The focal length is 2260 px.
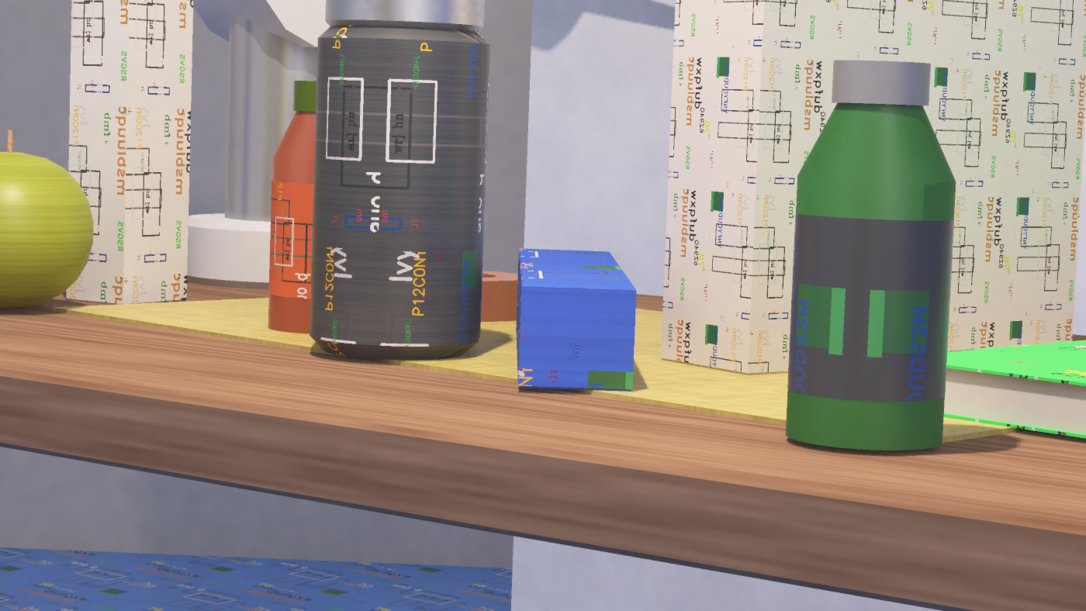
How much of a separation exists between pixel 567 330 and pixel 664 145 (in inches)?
29.29

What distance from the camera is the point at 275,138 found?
1217mm

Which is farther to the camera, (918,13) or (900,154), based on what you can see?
(918,13)

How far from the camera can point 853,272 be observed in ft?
2.238

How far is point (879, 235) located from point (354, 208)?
0.852 feet

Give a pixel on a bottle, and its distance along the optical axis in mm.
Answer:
(872, 267), 681 mm

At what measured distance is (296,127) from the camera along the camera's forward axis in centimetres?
96.9

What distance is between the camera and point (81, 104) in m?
1.087

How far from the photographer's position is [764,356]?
34.44 inches

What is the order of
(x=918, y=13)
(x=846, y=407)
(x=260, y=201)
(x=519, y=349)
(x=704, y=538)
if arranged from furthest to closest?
(x=260, y=201) → (x=918, y=13) → (x=519, y=349) → (x=846, y=407) → (x=704, y=538)

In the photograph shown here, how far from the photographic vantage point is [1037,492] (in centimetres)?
62.8

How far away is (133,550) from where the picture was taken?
373.1 centimetres

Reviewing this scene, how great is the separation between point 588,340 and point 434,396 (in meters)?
0.060

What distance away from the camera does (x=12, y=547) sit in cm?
373.6

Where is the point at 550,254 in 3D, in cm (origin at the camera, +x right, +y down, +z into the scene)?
(0.3, -2.2, 96.9)

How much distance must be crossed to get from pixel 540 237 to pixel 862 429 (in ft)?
3.031

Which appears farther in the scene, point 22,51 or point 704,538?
point 22,51

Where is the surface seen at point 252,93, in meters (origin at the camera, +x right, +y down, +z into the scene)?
(-0.157, -0.115, 1.219)
